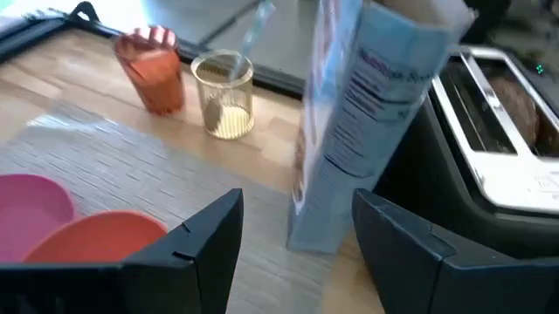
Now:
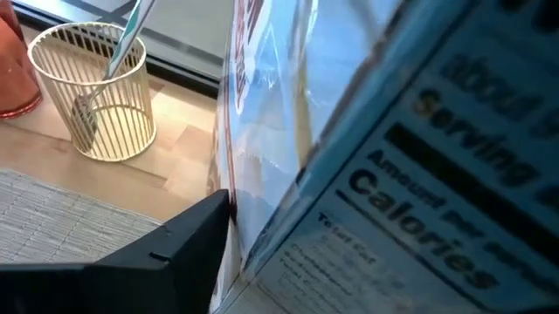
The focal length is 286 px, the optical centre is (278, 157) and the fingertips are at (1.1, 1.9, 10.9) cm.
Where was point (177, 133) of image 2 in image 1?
[267, 121]
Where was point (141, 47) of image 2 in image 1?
[249, 64]
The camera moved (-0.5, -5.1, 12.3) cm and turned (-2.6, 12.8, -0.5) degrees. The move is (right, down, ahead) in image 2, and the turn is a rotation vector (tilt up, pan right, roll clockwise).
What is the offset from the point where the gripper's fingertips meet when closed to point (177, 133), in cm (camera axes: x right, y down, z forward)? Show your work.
Same point in image 1: (267, 121)
Lens distortion: small
With the camera's turn undone = (267, 121) rotated by (2.6, -12.8, 0.5) degrees = (201, 106)
Disparity in y = 106 - 133 = -27 px
Pixels from centre = 106 - 157 = -51 px
Depth = (focal length × move down - pixels from centre × move ahead) / disparity = (286 × (-5.1) - (-51) × 12.3) / (-27) = (-1458.6 - (-627.3)) / (-27) = -831.3 / (-27) = 30.8 cm
Right of the camera = (x - centre x) × depth / focal length = (177 - 278) × 30.8 / 286 = -10.9 cm
Down from the camera = (y - centre y) × depth / focal length = (133 - 157) × 30.8 / 286 = -2.6 cm
Offset = (right, down, depth) - fingertips = (-10.9, -2.6, 30.8) - (1.1, 1.9, 10.9) = (-12.0, -4.5, 19.9) cm
Between the fingers? no
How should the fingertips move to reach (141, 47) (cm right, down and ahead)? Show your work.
Same point in image 1: (249, 64)
Lens distortion: small
With the camera's turn undone = (249, 64) rotated by (2.6, -12.8, 0.5) degrees = (182, 44)
Disparity in x = 182 - 141 = 41 px
Pixels from centre = 182 - 278 = -96 px
Depth = (focal length × move right - pixels from centre × move ahead) / disparity = (286 × (-0.5) - (-96) × 12.3) / 41 = (-143 - (-1180.8)) / 41 = 1037.8 / 41 = 25.3 cm
Right of the camera ≈ -12.3 cm
Down from the camera ≈ -9.9 cm
Offset = (right, down, depth) - fingertips = (-12.3, -9.9, 25.3) - (1.1, 1.9, 10.9) = (-13.4, -11.8, 14.4) cm
Between the fingers? no
